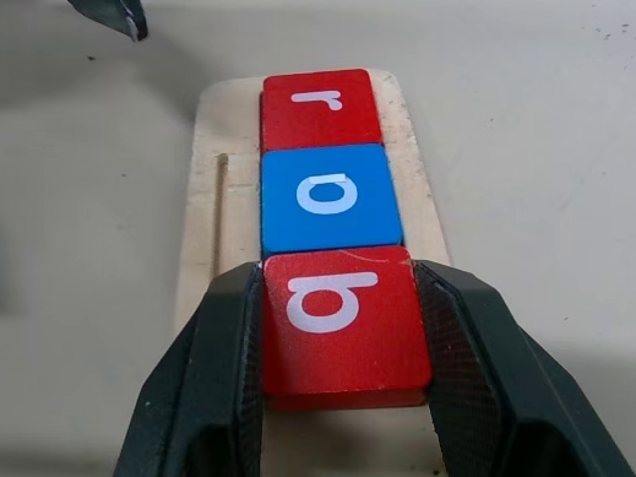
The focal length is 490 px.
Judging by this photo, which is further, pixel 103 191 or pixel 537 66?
pixel 537 66

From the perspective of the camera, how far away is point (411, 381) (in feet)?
0.275

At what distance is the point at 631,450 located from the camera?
91 mm

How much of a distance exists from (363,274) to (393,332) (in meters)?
0.014

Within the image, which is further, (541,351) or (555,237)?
(555,237)

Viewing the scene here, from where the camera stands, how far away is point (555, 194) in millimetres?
124

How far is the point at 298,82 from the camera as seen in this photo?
133 millimetres

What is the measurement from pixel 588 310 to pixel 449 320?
0.047 m

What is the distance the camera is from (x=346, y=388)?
0.272 feet

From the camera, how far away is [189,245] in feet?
0.374

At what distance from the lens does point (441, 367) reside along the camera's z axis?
0.081 meters

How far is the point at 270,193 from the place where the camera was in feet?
0.359

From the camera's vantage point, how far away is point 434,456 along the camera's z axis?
89mm

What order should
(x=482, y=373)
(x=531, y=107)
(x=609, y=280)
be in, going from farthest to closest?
(x=531, y=107), (x=609, y=280), (x=482, y=373)

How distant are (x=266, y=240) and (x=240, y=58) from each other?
0.272 ft

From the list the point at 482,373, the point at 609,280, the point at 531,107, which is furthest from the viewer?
the point at 531,107

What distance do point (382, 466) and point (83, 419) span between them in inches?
2.30

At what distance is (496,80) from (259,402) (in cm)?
12.2

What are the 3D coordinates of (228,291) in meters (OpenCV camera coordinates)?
(-0.015, 0.009, 0.083)

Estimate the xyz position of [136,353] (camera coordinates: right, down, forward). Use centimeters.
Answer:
(-3.9, 2.5, 10.2)

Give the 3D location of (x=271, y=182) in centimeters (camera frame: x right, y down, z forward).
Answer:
(-1.1, -1.3, 11.2)

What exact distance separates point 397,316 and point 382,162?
1.55 inches
